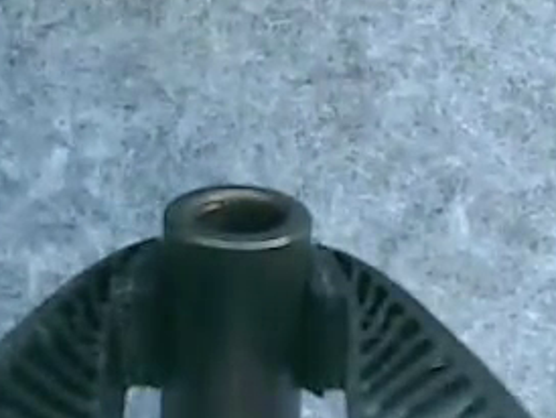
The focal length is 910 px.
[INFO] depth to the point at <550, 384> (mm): 150
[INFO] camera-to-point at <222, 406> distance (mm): 117
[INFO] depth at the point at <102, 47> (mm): 155
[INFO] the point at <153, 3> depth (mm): 156
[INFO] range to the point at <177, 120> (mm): 154
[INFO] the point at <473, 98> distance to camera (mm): 154
